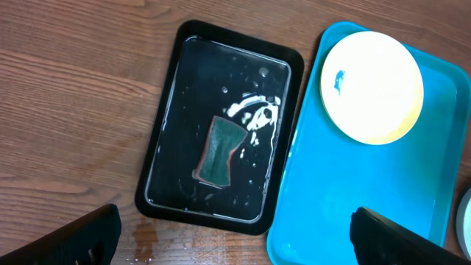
> if the hand moves 590 mm straight ahead, does it still fall short of the sponge at pixel (x=219, y=150)
No
> Is the sponge at pixel (x=219, y=150) left or right of the gripper, and by how much?
Left: 25 mm
